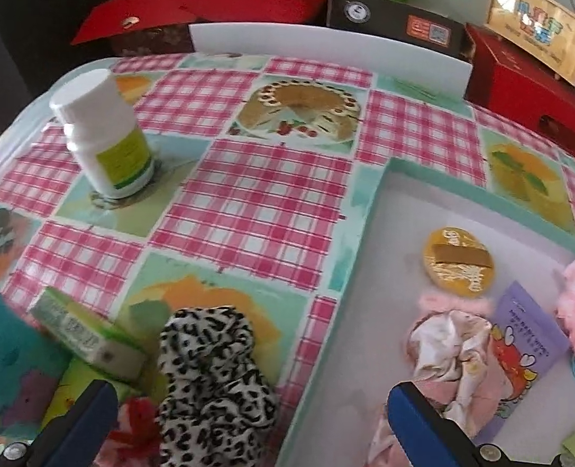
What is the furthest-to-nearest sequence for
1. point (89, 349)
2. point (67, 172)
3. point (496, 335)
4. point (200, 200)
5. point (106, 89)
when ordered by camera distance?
point (67, 172), point (200, 200), point (106, 89), point (496, 335), point (89, 349)

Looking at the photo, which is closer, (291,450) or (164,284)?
(291,450)

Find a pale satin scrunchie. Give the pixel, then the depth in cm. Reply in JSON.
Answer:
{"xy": [452, 347], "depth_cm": 13.7}

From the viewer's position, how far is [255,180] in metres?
0.251

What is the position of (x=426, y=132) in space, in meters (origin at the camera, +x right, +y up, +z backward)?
(0.136, 0.102, -0.288)

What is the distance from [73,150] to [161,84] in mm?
190

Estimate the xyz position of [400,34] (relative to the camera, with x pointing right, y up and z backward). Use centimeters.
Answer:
(15.3, 26.6, -35.3)

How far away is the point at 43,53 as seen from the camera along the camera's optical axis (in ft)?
1.538

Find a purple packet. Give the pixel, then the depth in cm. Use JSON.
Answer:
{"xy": [527, 332], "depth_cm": 15.7}

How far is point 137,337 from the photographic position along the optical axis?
0.177 meters

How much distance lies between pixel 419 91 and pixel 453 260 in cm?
23.8

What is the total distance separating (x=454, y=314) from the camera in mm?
147

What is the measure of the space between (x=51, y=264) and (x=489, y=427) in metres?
0.322

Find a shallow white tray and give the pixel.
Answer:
[354, 285]

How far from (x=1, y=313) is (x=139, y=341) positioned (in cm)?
8.9

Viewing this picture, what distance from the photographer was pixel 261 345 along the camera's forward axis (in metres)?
0.174

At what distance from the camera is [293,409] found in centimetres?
15.3

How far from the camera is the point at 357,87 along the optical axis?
1.071ft

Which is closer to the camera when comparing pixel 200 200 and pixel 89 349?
pixel 89 349

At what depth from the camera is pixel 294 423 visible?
0.122 meters

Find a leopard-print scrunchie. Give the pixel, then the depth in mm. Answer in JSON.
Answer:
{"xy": [215, 392], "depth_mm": 139}
